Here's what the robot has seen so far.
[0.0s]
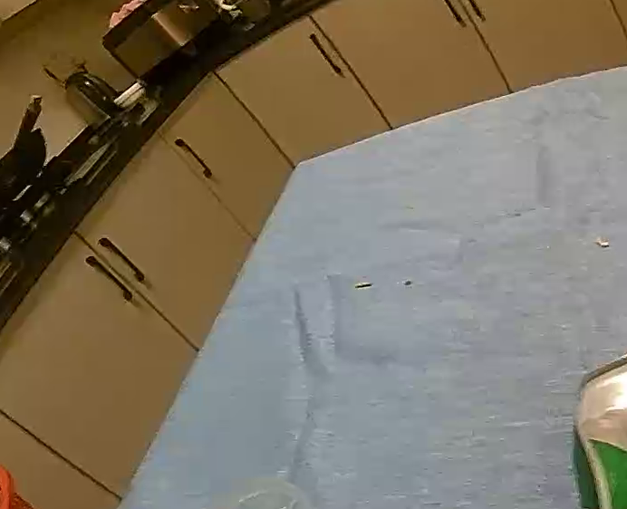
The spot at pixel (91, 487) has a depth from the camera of 91.3 cm.
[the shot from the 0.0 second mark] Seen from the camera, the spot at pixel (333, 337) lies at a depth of 36.8 cm.
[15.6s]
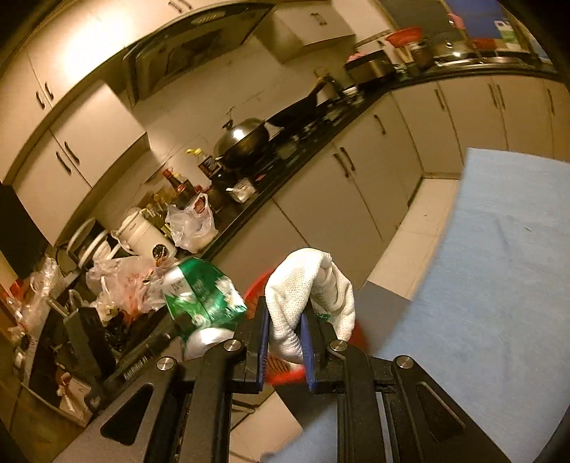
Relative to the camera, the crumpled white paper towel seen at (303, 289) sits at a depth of 10.5 cm.
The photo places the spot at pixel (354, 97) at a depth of 111.8 cm.
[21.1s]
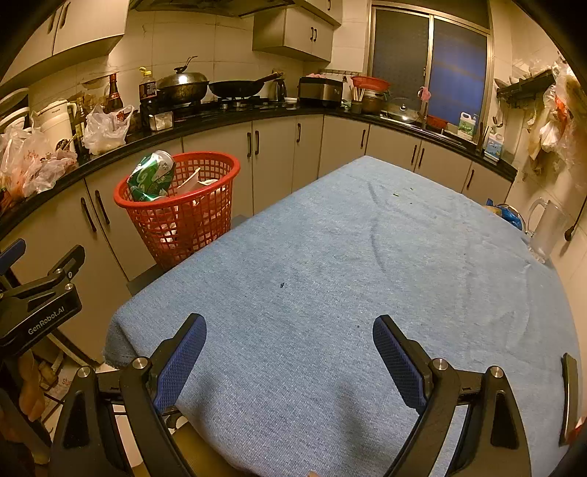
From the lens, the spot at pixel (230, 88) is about 95.1 cm away.
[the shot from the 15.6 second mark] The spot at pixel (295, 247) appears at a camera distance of 85.9 cm.
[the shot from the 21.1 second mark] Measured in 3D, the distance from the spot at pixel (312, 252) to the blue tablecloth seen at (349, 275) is 5.1 cm.
